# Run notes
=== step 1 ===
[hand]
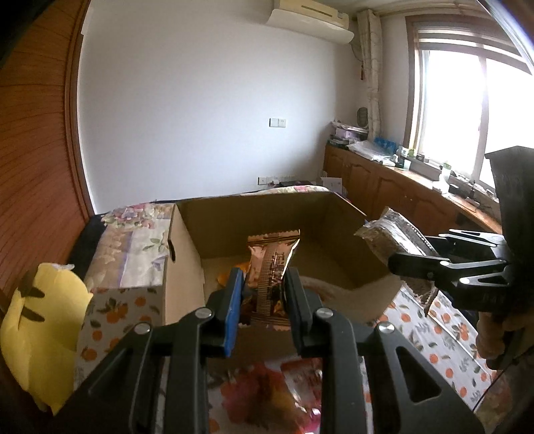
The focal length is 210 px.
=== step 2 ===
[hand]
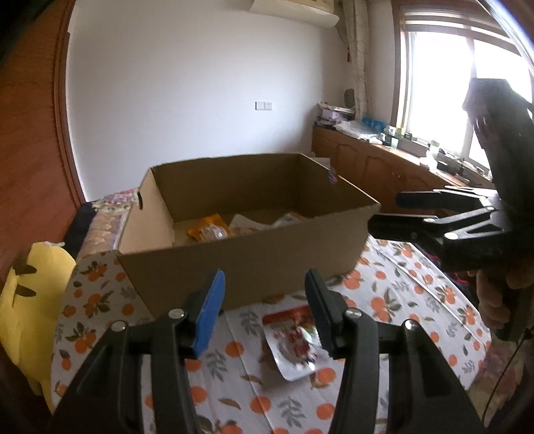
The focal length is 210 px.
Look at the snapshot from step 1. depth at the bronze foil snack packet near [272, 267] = 12 centimetres
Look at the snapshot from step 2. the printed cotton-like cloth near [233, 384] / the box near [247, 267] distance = 13 centimetres
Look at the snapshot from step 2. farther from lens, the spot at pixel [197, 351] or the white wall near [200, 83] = the white wall near [200, 83]
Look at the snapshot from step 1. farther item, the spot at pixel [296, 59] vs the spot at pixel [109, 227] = the spot at pixel [296, 59]
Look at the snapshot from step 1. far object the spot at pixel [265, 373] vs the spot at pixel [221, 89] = the spot at pixel [221, 89]
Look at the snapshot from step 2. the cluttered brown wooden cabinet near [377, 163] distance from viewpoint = 140 centimetres
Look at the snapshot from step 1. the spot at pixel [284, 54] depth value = 148 centimetres
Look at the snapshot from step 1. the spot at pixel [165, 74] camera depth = 127 centimetres
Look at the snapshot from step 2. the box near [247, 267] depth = 20 centimetres
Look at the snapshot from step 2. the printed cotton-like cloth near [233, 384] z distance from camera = 16 centimetres
